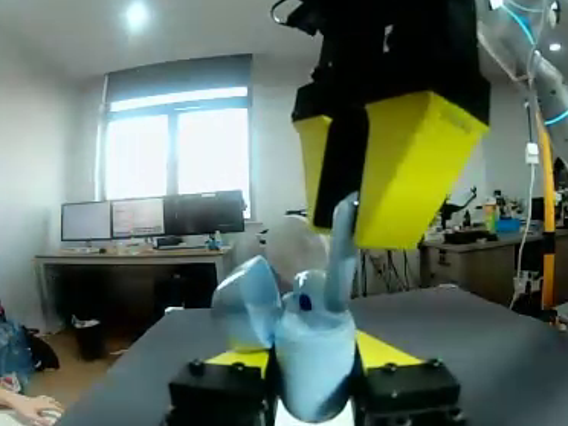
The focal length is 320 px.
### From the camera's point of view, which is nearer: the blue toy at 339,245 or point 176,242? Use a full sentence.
In this photo, of the blue toy at 339,245 and point 176,242, the one closer to the camera is the blue toy at 339,245.

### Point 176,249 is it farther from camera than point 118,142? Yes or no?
No.

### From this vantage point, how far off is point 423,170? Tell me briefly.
The image puts point 423,170 at a depth of 0.07 metres.

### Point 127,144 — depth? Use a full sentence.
The distance from the camera to point 127,144 comes out to 2.87 metres.

